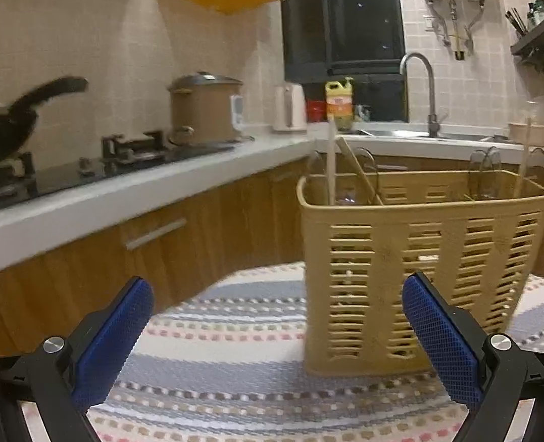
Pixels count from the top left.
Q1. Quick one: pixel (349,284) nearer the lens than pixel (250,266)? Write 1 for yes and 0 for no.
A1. 1

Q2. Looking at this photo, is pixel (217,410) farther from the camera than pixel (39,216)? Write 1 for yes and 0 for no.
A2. 0

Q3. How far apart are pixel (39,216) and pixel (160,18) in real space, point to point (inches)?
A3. Approx. 45.5 inches.

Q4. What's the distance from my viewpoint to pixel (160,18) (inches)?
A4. Approx. 41.7 inches.

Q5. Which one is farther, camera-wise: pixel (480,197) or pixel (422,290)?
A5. Pixel (480,197).

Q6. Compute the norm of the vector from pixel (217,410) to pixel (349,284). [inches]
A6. Approx. 5.4 inches.

